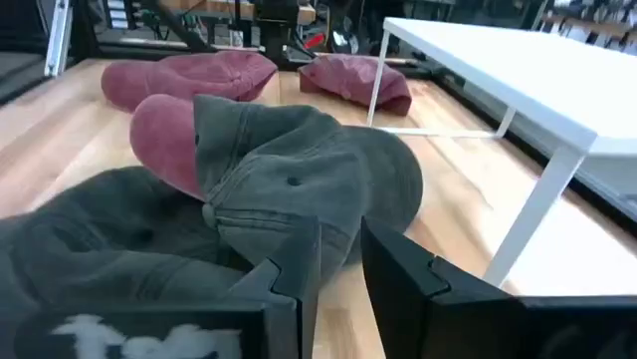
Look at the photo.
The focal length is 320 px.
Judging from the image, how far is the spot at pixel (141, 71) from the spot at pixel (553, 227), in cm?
54.7 cm
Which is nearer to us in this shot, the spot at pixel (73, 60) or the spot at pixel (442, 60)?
the spot at pixel (442, 60)
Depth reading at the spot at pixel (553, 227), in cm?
33.6 cm
